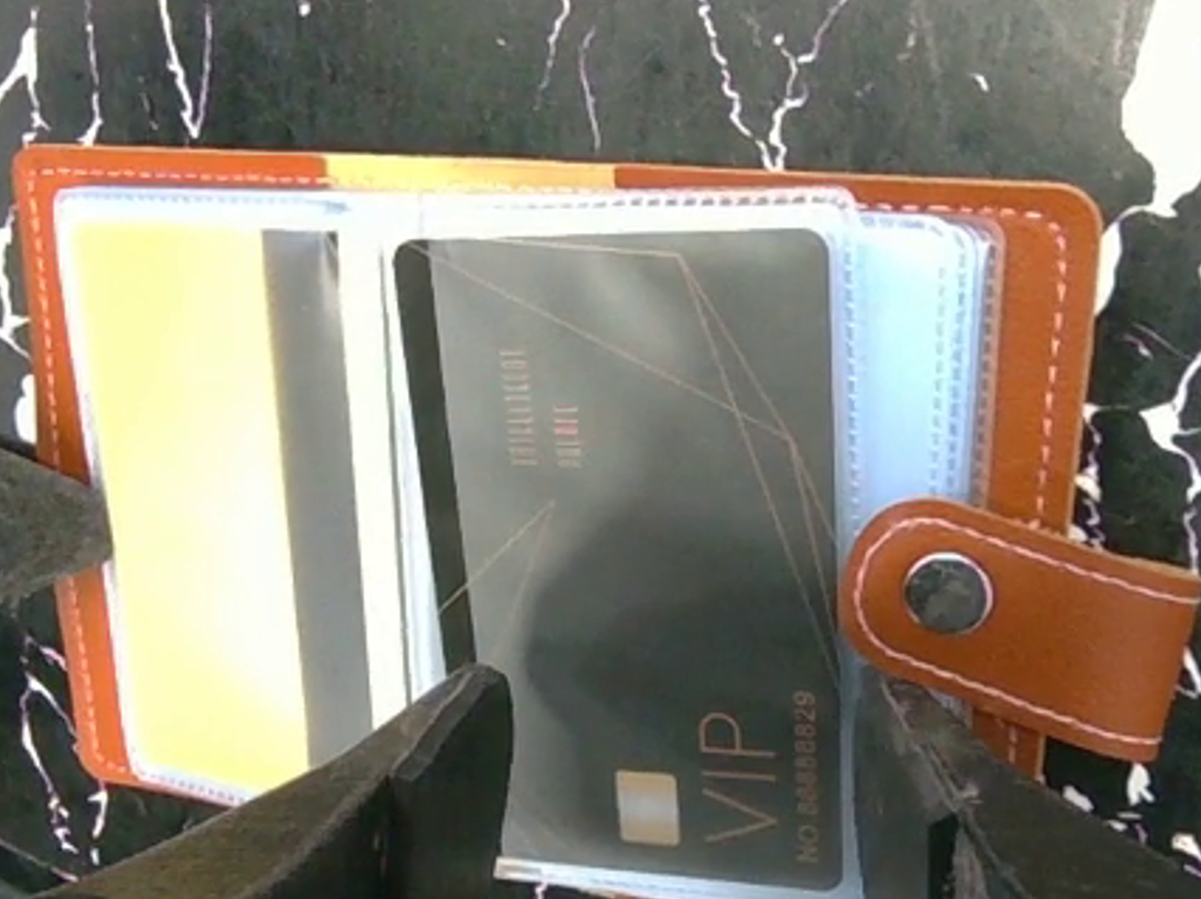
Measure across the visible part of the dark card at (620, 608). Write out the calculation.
Physical size ≈ 8.3 cm
Edges: (612, 235), (627, 866)
Apparent size = √((627 - 612)² + (866 - 235)²) = 631 px
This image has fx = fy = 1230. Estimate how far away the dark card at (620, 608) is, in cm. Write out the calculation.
Distance = focal length · physical size / apparent size = 1230 · 8.3 / 631 = 16.2 cm
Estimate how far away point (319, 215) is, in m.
0.159
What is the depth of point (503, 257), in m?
0.150
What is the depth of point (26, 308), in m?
0.193
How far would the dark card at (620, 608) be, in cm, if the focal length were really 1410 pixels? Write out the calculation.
Distance = focal length · physical size / apparent size = 1410 · 8.3 / 631 = 18.5 cm
